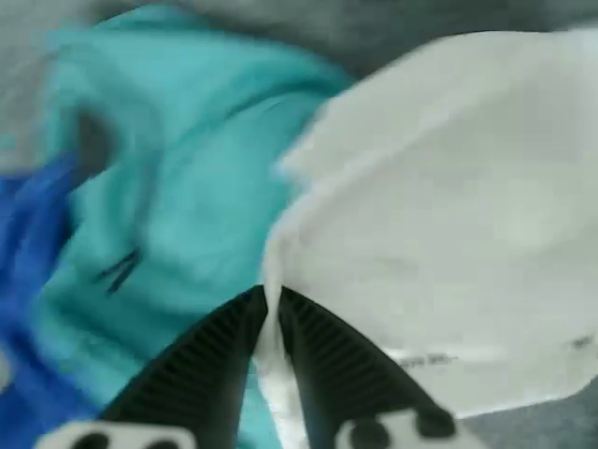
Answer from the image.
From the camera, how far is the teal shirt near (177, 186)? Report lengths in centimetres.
17.2 cm
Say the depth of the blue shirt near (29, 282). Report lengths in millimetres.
181 mm
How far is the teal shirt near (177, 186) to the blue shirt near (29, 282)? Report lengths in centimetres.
7.7 cm
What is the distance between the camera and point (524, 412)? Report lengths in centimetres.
22.4 cm
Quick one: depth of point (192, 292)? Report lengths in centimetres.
17.3 cm
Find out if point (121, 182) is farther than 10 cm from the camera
yes
